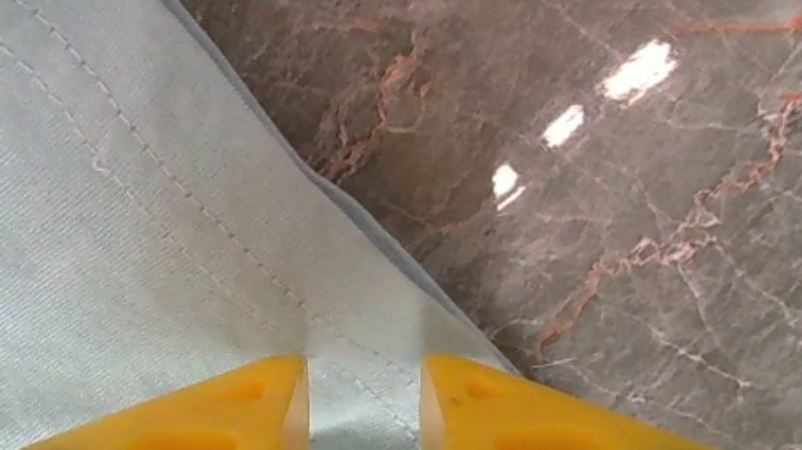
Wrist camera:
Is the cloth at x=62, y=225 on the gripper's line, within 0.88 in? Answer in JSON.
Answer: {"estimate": false}
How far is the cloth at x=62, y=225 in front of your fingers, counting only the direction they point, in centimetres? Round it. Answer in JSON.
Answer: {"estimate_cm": 1}
